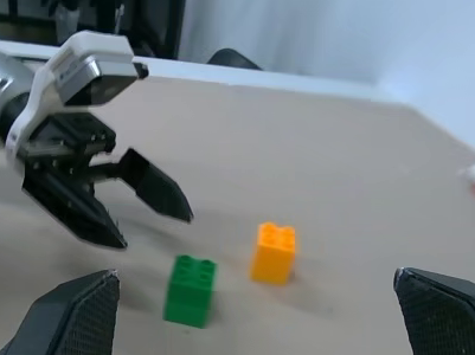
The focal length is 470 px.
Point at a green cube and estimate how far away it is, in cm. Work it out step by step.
Pixel: (192, 292)
Endpoints: (183, 323), (196, 258)
Size in pixels = sqrt((196 - 183)^2 + (323 - 258)^2) = 66 px
Physical size: about 4.6 cm
Distance from the camera = focal length * physical size / size in pixels = 470 * 4.6 / 66 = 32.8 cm
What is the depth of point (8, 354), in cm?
6.6
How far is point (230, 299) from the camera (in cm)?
36.2
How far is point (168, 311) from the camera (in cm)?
32.7
